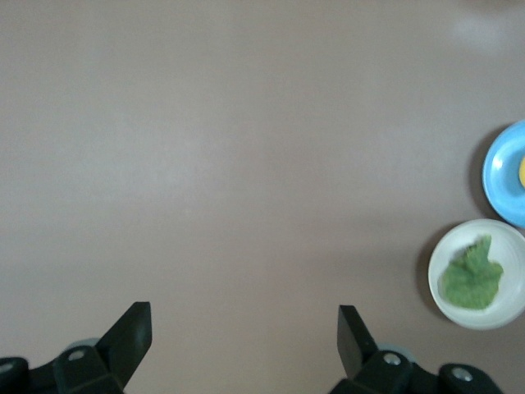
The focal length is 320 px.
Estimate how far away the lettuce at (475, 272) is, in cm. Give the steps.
Physical size ≈ 9.7 cm
Edge pixels: (453, 259), (498, 286)
Apparent size = √((498 - 453)² + (286 - 259)²) = 52 px
Depth = focal length × physical size / apparent size = 320 × 9.7 / 52 = 59.7 cm
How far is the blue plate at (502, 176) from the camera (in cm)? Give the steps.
Physical size ≈ 15.5 cm
Edge pixels: (503, 131), (503, 218)
Apparent size = 218 - 131 = 87 px
Depth = focal length × physical size / apparent size = 320 × 15.5 / 87 = 57.0 cm
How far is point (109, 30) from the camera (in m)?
0.579
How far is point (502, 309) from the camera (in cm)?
58.3
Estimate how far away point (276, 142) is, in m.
0.589
